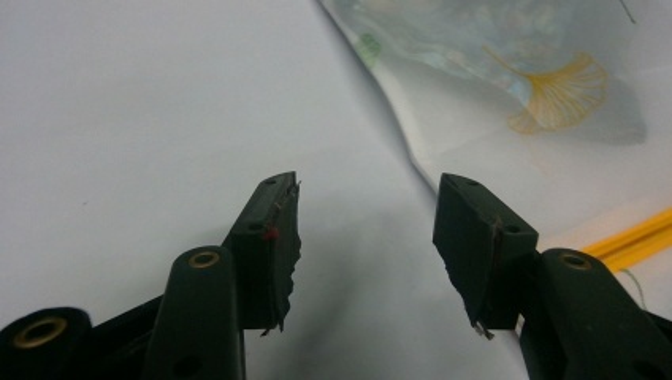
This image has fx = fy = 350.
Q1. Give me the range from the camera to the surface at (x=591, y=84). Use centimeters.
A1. 19.3 centimeters

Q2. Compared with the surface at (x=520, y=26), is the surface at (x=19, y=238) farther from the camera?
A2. No

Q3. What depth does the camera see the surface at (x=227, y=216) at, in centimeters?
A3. 14.4 centimeters

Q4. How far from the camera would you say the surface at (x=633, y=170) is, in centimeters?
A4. 16.5 centimeters

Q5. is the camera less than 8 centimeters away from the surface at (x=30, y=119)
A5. No

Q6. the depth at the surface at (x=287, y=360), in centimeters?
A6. 11.9 centimeters

